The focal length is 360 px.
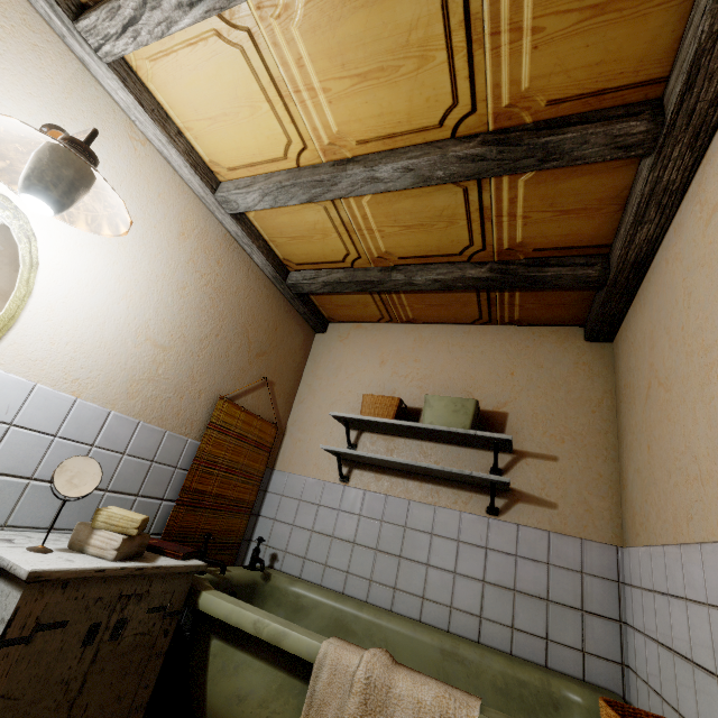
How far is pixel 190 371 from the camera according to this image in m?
2.23

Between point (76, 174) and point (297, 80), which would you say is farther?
point (297, 80)

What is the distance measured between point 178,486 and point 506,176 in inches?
99.1

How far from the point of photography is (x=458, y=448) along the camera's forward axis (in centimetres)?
260

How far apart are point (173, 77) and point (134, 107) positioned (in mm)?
246

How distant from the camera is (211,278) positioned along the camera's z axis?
2338mm

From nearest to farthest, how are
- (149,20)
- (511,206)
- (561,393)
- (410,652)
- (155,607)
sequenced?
(149,20) → (155,607) → (511,206) → (410,652) → (561,393)

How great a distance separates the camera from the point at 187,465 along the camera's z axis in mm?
2252

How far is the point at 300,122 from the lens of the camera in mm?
1754

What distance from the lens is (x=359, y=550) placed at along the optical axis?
252 centimetres

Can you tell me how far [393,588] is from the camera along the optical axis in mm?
2346

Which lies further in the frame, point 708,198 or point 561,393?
point 561,393

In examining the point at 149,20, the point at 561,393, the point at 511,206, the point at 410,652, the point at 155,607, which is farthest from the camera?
the point at 561,393

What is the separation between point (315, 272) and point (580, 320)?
6.58 ft

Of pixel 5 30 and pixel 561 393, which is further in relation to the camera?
pixel 561 393

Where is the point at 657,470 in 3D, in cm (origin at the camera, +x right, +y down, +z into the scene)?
(135, 50, 162)

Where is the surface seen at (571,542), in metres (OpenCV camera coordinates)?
(1.26, 1.09, 2.13)

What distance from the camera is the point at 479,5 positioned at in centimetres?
122

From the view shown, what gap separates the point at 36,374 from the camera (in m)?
1.52

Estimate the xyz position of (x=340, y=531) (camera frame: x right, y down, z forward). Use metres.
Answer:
(-0.14, 1.26, 2.62)

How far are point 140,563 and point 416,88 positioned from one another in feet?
7.49

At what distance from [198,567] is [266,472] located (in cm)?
126

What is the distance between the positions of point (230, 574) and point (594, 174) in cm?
291
